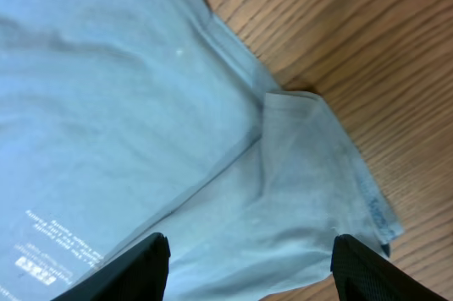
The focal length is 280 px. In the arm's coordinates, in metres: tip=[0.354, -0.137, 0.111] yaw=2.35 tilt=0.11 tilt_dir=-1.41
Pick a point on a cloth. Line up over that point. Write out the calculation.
Cloth: pixel (142, 143)
Where the gripper would land: (264, 138)
Offset right in the picture ~ -0.096 m
Offset up in the picture ~ -0.009 m
Picture right, in the arm's axes = (cos(yaw), sin(yaw)) = (cos(2.35), sin(2.35)) = (-0.703, 0.711)
Picture up, in the arm's axes = (-sin(yaw), cos(yaw)) = (-0.711, -0.703)
Move = offset right * picture right + offset up * picture up = -0.096 * (-0.703, 0.711) + (-0.009) * (-0.711, -0.703) = (0.074, -0.062) m
Goal = tip + move = (0.354, -0.137) + (0.074, -0.062) = (0.428, -0.199) m
Distance to move = sqrt(0.074**2 + (-0.062)**2) = 0.097 m
Already lined up (within 0.02 m)? 0.097 >= 0.02, so no
